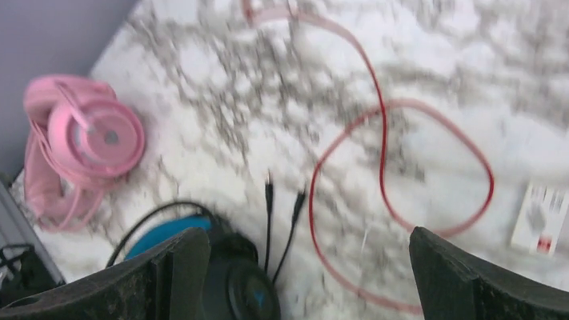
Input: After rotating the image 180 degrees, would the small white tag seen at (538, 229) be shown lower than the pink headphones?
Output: no
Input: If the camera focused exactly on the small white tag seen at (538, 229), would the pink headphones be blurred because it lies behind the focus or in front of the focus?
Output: behind the focus
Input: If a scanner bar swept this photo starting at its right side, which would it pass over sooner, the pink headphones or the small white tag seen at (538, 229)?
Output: the small white tag
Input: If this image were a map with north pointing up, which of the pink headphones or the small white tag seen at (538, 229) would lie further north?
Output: the pink headphones
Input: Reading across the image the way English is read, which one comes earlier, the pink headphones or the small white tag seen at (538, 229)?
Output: the pink headphones
